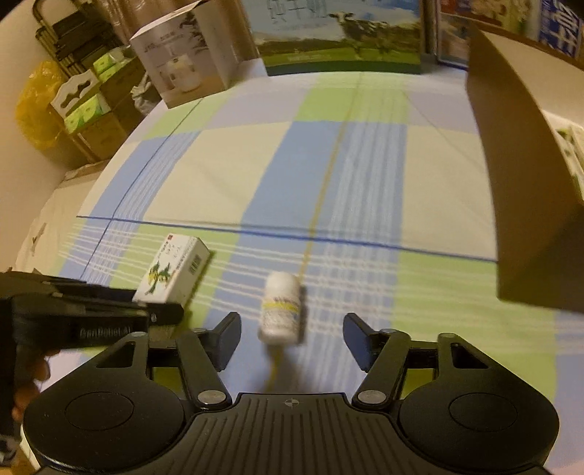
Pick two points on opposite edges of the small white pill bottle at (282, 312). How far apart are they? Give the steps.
Physical span ≈ 5.2 cm
Endpoints: (280, 345), (285, 272)
Span in the image = √((285 − 280)² + (345 − 272)²) = 73 px
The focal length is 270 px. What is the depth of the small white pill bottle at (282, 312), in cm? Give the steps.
Distance from the camera = focal length × physical span / span in the image = 270 × 5.2 / 73 = 19.2 cm
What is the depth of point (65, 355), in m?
0.23
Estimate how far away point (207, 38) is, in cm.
34.2
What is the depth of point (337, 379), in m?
0.17
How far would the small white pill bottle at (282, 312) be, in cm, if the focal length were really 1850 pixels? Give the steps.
Distance from the camera = focal length × physical span / span in the image = 1850 × 5.2 / 73 = 131.8 cm
